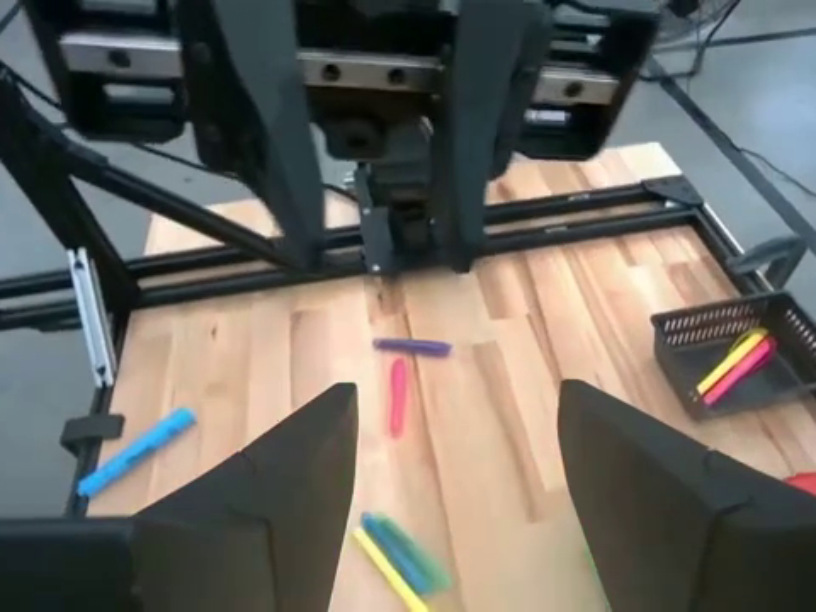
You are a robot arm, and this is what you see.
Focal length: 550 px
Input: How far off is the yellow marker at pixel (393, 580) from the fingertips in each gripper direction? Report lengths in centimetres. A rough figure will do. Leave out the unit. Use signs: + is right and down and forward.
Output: (-2, 32, 25)
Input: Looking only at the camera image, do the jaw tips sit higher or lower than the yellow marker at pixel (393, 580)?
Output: higher
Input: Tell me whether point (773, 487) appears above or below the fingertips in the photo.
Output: below
